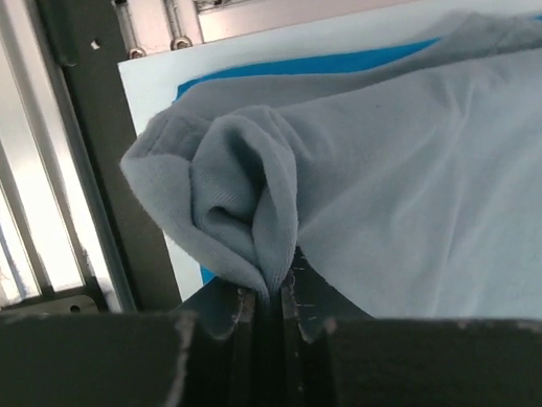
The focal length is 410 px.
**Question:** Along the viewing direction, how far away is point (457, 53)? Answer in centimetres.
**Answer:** 22.5 cm

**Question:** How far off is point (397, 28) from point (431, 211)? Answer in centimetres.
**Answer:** 11.0 cm

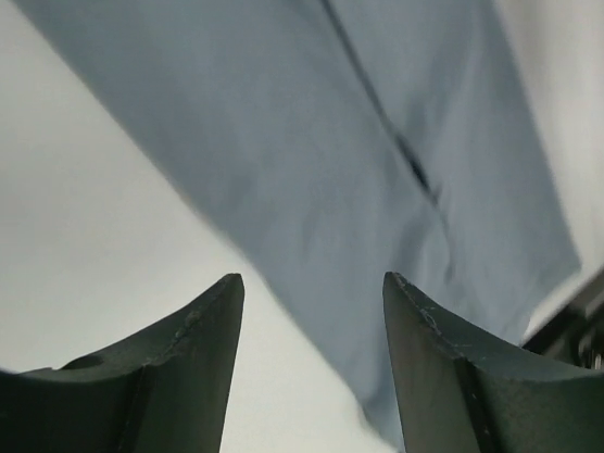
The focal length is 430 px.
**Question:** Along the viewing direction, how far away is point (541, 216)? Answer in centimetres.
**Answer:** 35.7 cm

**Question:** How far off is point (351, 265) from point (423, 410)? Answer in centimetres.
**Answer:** 18.4 cm

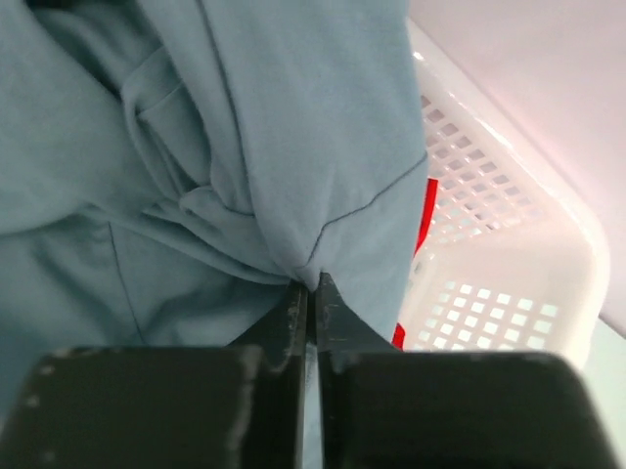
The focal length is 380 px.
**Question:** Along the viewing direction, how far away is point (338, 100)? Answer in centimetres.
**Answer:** 13.4 cm

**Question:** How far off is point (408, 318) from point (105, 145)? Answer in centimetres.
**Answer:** 23.4 cm

